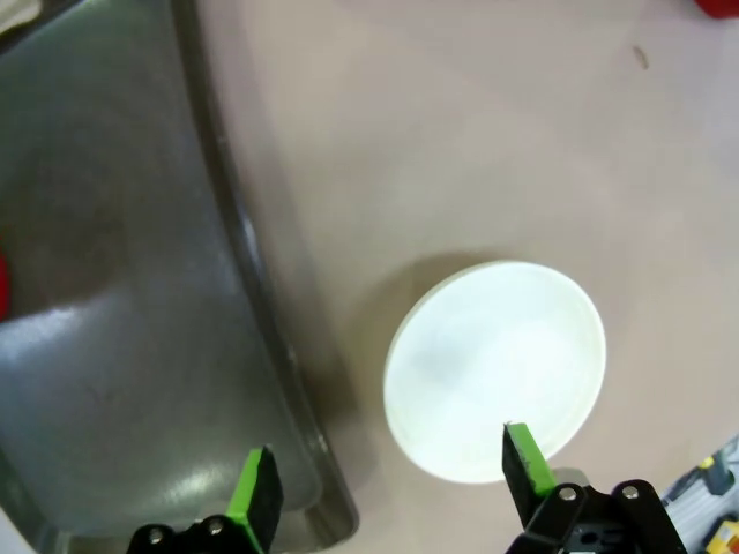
From this vantage point, how far off is the surface at (x=50, y=129)? No need to be exact.
Answer: 180 mm.
I want the depth gap: how far behind the surface at (x=657, y=82) is the surface at (x=693, y=522)? No need to be exact.
Answer: I'd say 297 mm.
Compute the depth of the surface at (x=502, y=373) in camera coordinates. No need to be exact.
Answer: The depth is 183 mm.
